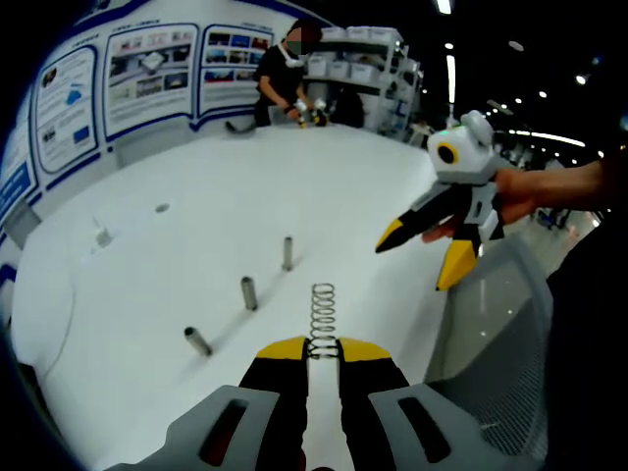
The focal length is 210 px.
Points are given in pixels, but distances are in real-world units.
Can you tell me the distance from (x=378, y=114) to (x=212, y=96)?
6.016ft

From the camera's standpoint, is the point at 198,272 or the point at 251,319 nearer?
the point at 251,319

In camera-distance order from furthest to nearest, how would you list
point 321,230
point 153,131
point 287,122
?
1. point 287,122
2. point 153,131
3. point 321,230

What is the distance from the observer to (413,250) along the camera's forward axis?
0.392 meters

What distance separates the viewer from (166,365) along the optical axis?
16.5 centimetres

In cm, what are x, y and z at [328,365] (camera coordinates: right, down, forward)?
(1.2, 14.5, 21.0)

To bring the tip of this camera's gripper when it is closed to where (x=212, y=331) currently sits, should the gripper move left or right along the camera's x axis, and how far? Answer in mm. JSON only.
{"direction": "left", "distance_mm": 135}

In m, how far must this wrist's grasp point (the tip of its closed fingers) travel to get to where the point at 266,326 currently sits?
0.148

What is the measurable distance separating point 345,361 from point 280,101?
1449 millimetres

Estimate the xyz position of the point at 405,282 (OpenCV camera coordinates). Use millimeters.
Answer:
(148, 70, 325)

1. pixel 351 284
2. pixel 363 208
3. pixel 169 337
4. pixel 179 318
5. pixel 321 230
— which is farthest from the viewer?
pixel 363 208

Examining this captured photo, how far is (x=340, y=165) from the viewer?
2.345 feet

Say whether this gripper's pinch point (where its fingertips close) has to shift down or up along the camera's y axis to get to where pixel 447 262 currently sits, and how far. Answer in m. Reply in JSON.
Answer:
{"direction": "up", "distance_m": 0.040}

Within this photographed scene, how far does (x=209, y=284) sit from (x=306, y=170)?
47.9cm

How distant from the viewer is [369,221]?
1.484 ft

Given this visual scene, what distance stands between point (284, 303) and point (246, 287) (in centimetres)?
6.5

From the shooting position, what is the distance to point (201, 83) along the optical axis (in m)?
1.413

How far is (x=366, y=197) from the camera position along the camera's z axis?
539mm

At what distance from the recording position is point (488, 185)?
6.33 inches

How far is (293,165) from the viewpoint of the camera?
65.3cm

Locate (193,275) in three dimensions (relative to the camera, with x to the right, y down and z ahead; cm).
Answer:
(-19.0, 5.3, 27.6)

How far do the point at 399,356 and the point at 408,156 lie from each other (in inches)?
44.84

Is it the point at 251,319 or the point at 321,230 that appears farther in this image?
the point at 321,230

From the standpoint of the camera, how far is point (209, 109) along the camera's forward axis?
1.686 metres

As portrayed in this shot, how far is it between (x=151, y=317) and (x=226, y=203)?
0.972 ft

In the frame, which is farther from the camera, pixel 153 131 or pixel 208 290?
pixel 153 131

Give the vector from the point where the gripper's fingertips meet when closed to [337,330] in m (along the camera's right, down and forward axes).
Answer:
(0.021, 0.056, 0.132)
